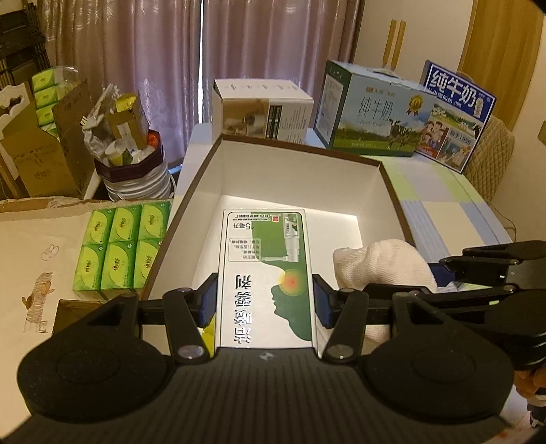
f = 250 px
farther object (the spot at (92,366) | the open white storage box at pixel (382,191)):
the open white storage box at pixel (382,191)
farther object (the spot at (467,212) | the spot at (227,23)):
the spot at (227,23)
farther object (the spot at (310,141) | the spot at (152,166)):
the spot at (152,166)
